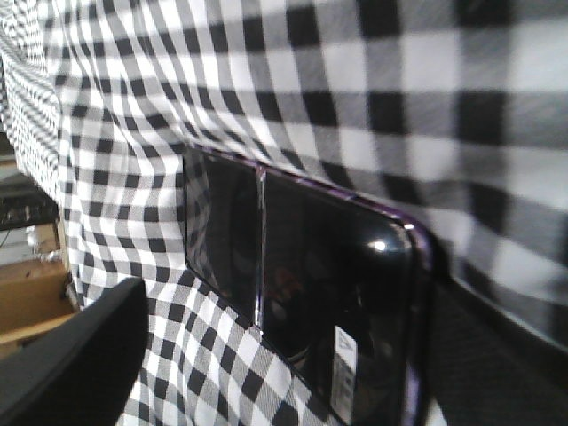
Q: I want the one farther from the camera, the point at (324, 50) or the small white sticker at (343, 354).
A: It's the small white sticker at (343, 354).
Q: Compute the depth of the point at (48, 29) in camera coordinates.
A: Estimated at 28.8 centimetres.
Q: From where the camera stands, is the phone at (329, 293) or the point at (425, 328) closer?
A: The closer one is the point at (425, 328).
